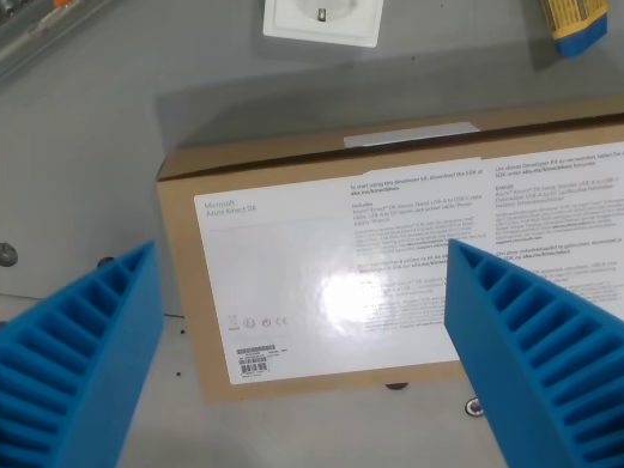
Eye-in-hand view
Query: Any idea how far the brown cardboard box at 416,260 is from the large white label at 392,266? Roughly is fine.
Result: The distance is about 14 millimetres.
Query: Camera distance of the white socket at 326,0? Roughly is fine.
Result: It's roughly 391 millimetres from the lens.
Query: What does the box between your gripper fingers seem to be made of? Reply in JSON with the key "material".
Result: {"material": "cardboard"}
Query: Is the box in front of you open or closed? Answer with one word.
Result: Closed
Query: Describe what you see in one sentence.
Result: A brown box with a large printed white label lies on a grey surface between two blue ribbed gripper fingers, with a white socket and a yellow and blue item near the top edge.
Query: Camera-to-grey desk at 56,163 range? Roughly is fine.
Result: Maybe 460 millimetres.
